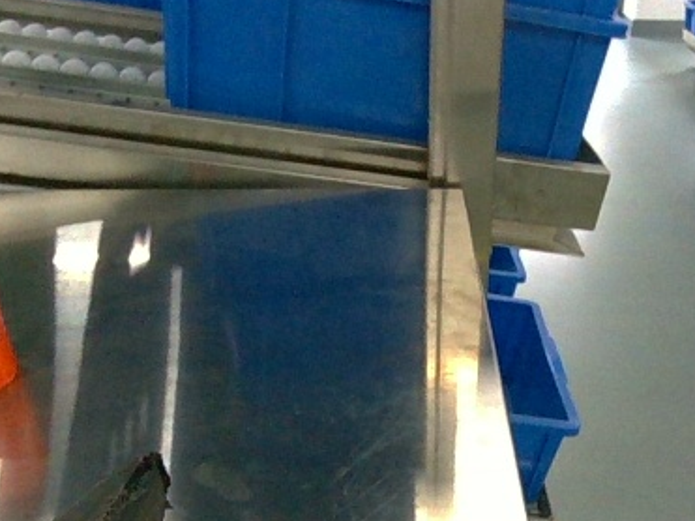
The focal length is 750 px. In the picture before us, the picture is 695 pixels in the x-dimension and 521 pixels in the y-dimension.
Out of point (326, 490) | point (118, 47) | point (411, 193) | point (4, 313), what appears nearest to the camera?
point (326, 490)

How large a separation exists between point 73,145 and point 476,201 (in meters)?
0.402

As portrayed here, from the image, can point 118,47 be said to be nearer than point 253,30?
No

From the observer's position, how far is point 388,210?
2.317ft

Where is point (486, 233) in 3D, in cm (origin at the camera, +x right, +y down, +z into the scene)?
(14.1, -2.7, 75.8)

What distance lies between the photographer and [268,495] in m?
0.381

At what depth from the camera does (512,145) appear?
2.688 ft

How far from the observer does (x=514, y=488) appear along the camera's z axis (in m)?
0.380

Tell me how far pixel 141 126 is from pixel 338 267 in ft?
1.001

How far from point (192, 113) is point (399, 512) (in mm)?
537

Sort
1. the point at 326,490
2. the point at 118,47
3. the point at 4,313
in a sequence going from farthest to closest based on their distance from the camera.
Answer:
1. the point at 118,47
2. the point at 4,313
3. the point at 326,490

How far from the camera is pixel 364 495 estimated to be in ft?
1.243

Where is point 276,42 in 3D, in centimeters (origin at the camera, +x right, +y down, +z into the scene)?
(-7.2, -22.5, 79.7)

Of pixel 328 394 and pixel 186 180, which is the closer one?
pixel 328 394

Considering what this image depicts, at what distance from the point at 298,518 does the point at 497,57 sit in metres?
0.476

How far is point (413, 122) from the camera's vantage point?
0.818 m

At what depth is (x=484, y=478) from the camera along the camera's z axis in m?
0.387

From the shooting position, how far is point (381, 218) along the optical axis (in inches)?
27.14

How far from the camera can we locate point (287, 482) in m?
0.389

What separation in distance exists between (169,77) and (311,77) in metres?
0.154

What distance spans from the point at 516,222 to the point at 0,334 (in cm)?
54.3

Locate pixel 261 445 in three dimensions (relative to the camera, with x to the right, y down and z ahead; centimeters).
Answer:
(-4.8, 10.3, 41.7)
